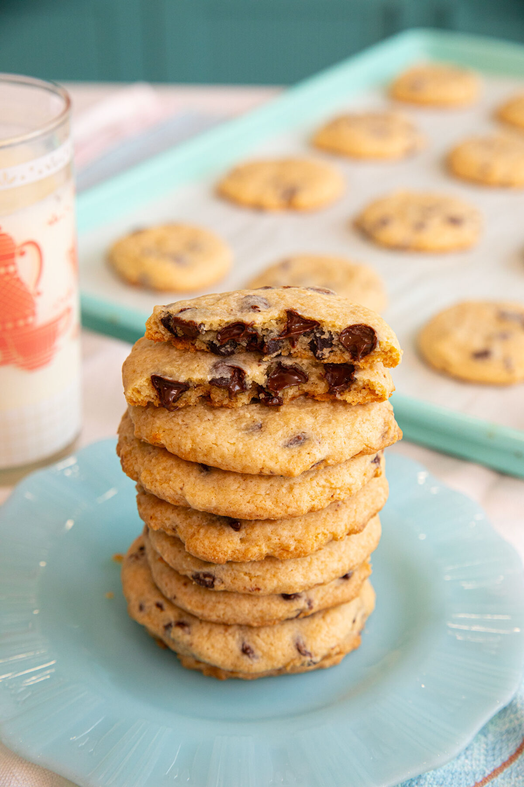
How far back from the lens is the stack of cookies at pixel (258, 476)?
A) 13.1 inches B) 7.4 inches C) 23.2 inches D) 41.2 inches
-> A) 13.1 inches
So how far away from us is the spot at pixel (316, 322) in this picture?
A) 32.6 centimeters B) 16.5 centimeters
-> A) 32.6 centimeters
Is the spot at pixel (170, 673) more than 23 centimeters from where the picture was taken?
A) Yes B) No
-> A) Yes
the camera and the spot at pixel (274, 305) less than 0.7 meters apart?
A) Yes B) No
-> A) Yes
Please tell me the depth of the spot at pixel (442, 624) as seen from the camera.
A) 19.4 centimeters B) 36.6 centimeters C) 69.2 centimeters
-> B) 36.6 centimeters
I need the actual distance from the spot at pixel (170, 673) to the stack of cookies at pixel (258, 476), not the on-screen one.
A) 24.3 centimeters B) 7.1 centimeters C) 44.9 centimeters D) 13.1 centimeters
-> B) 7.1 centimeters
